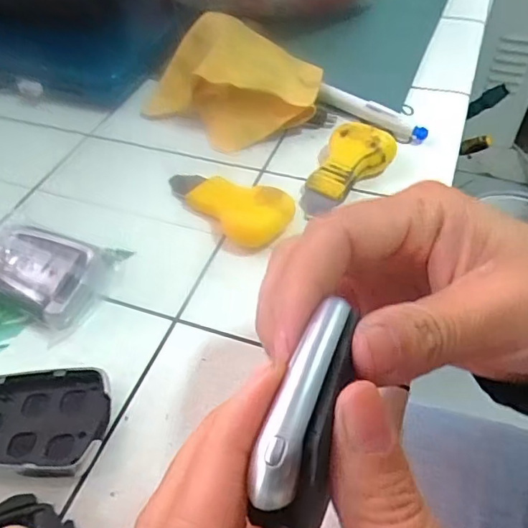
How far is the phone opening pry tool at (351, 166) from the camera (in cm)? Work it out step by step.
Edge pixels: (301, 206), (393, 137)
True span across the line of sight ≈ 6.5 cm
Apparent span = √((393 − 301)² + (206 − 137)²) = 115 px
Focal length ≈ 520 px
Distance from the camera = focal length × true span ÷ apparent span = 520 × 6.5 ÷ 115 = 29.4 cm
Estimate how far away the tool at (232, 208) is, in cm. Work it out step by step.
Edge pixels: (169, 185), (295, 209)
True span across the line of sight ≈ 6.8 cm
Apparent span = √((295 − 169)² + (209 − 185)²) = 128 px
Distance from the camera = focal length × true span ÷ apparent span = 520 × 6.8 ÷ 128 = 27.6 cm
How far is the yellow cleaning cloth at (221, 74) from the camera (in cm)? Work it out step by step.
Edge pixels: (177, 46), (307, 120)
True span across the line of sight ≈ 9.5 cm
Apparent span = √((307 − 177)² + (120 − 46)²) = 150 px
Distance from the camera = focal length × true span ÷ apparent span = 520 × 9.5 ÷ 150 = 32.9 cm
